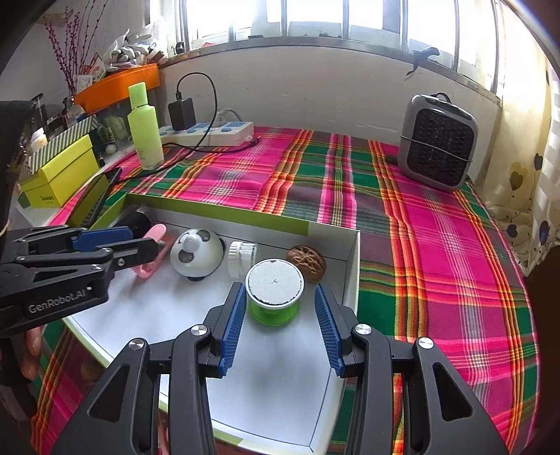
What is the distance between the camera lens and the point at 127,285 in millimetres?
153

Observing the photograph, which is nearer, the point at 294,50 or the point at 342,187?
the point at 342,187

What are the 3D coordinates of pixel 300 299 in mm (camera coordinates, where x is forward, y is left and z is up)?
(148, -16, -45)

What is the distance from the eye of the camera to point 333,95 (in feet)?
1.349

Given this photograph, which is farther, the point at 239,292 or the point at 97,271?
the point at 239,292

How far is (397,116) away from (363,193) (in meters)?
0.325

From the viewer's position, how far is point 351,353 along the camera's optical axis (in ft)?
0.230

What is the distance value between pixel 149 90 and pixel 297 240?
0.603 metres

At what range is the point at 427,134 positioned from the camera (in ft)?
0.711

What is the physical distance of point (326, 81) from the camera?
39.1 centimetres

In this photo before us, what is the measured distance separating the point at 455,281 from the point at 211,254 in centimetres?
21.9

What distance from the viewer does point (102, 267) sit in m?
0.084

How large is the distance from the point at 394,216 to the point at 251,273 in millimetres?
174

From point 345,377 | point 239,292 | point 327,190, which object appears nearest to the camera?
point 345,377

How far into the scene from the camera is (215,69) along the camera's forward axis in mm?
420

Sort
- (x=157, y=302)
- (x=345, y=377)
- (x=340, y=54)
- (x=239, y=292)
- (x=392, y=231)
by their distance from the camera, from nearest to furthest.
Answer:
(x=345, y=377)
(x=239, y=292)
(x=157, y=302)
(x=392, y=231)
(x=340, y=54)

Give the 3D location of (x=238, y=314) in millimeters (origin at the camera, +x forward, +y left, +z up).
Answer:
(99, 19, -38)

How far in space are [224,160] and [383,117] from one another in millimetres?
381

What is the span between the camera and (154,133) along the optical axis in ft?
0.929

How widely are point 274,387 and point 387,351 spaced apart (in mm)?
76

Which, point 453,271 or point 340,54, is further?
point 340,54

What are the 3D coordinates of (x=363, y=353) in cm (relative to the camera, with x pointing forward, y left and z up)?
(6.9, -3.3, -4.5)

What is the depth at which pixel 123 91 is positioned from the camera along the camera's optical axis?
1.087 feet
